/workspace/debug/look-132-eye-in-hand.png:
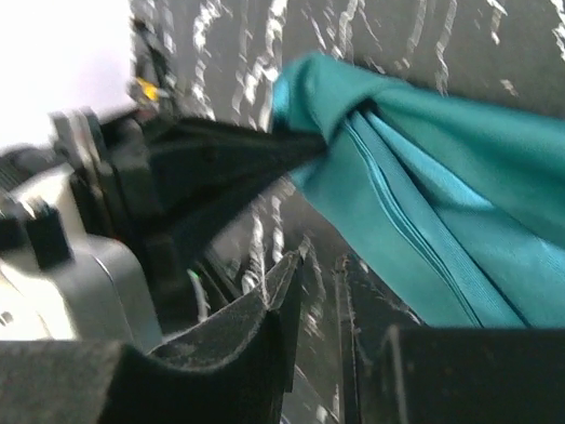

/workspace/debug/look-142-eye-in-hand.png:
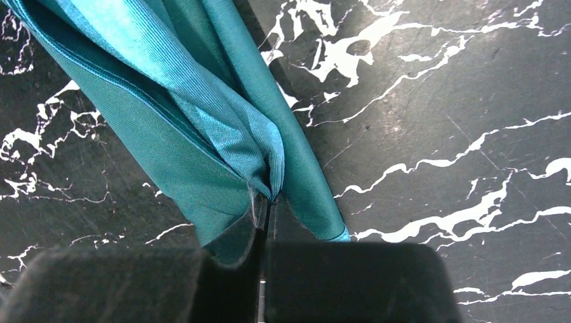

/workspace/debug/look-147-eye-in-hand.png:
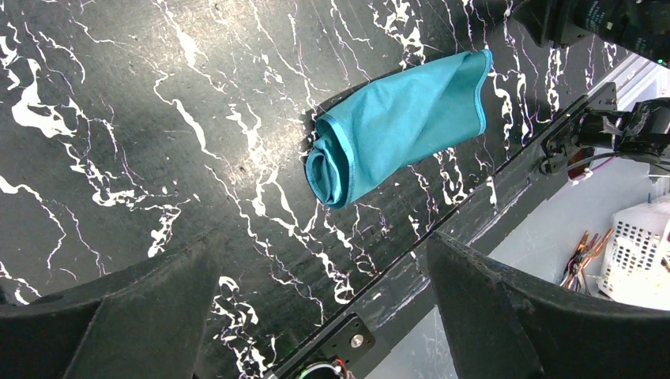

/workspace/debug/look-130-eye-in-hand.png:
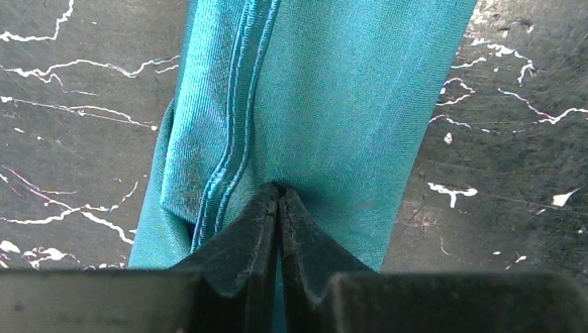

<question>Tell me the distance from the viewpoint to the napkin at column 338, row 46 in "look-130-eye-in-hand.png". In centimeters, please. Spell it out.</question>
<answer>thirteen centimetres</answer>
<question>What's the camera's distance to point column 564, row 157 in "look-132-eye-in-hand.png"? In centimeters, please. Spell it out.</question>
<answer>thirteen centimetres</answer>
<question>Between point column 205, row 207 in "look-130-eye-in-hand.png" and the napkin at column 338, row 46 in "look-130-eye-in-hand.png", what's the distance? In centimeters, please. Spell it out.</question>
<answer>six centimetres</answer>
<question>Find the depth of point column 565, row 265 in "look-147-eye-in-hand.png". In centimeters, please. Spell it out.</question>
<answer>seventy centimetres</answer>
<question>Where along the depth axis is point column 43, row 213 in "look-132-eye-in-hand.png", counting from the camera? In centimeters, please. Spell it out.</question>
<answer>thirteen centimetres</answer>
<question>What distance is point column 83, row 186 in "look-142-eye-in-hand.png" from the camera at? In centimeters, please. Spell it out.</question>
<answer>seventeen centimetres</answer>
